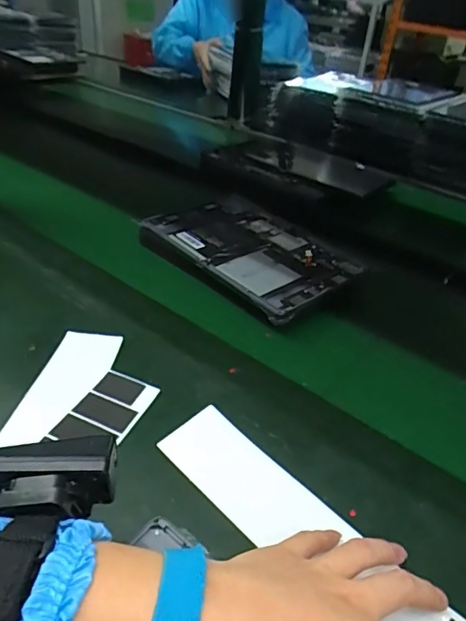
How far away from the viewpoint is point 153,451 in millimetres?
367

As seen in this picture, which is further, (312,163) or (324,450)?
(312,163)

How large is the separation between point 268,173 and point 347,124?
0.27 m

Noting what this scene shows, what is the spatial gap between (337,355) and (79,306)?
0.27 meters

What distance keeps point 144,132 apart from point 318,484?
895 millimetres

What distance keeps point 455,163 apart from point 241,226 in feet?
1.54

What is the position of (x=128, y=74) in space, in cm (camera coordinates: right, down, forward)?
(-33.1, -75.1, 152.6)

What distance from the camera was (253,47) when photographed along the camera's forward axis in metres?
1.06

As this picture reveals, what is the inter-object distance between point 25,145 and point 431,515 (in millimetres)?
1129

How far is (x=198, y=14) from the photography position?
1623mm

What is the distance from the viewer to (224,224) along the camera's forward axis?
0.66 m

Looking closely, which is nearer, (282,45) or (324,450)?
(324,450)

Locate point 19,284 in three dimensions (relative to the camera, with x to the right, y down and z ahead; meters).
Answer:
(-0.239, -0.030, 0.537)

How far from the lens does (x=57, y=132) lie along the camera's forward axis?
3.508 ft

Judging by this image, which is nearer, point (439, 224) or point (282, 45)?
point (439, 224)

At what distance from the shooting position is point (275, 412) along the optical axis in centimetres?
40.7

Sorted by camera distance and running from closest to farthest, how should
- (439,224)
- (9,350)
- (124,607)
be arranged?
(124,607)
(9,350)
(439,224)

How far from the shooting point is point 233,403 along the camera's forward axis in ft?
1.35

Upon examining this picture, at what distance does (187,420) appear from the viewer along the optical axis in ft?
1.28

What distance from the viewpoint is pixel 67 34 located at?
5.994 ft

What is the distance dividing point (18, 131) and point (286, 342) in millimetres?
949

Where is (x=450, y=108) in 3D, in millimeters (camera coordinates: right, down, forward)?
(425, -395, 937)

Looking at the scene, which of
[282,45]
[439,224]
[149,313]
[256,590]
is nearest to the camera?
[256,590]
